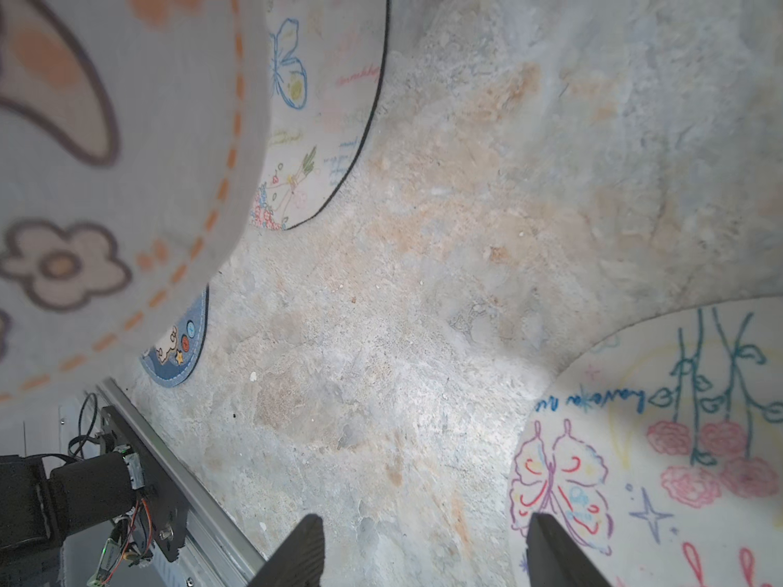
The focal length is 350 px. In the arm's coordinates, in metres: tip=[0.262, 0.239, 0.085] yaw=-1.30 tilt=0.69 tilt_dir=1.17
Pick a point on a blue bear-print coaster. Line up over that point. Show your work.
Blue bear-print coaster: pixel (168, 359)
Where the gripper would land: (516, 441)
Gap right in the picture: about -0.346 m
Gap up in the picture: about 0.005 m
Picture right, in the arm's axes = (cos(yaw), sin(yaw)) = (cos(-1.30), sin(-1.30)) = (0.267, -0.964)
Picture up, in the arm's axes = (-sin(yaw), cos(yaw)) = (0.964, 0.267)
Move = gap right * picture right + gap up * picture up = -0.346 * (0.267, -0.964) + 0.005 * (0.964, 0.267) = (-0.088, 0.335) m
Goal = tip + move = (0.262, 0.239) + (-0.088, 0.335) = (0.174, 0.574) m
Length of the move = sqrt((-0.088)^2 + 0.335^2) = 0.346 m
Already lined up (within 0.02 m)? 0.346 >= 0.02, so no
